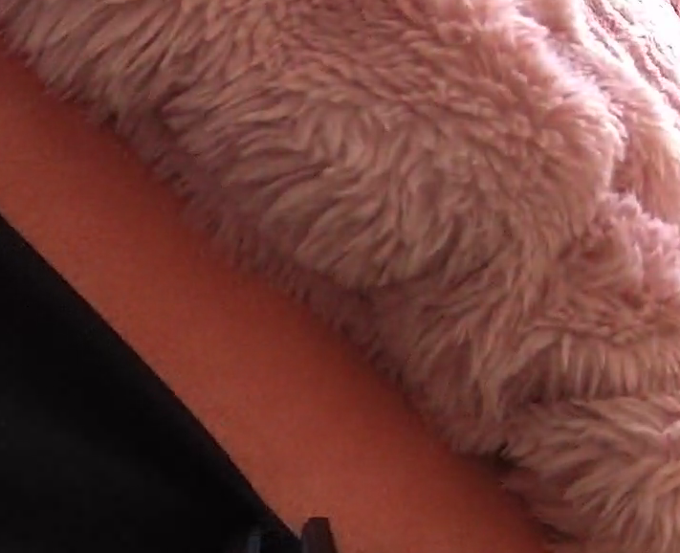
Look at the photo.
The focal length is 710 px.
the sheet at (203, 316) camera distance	16.3 centimetres
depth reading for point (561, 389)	16.4 centimetres
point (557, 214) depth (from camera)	15.3 centimetres
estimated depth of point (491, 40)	14.9 centimetres
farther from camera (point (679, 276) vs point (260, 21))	point (679, 276)
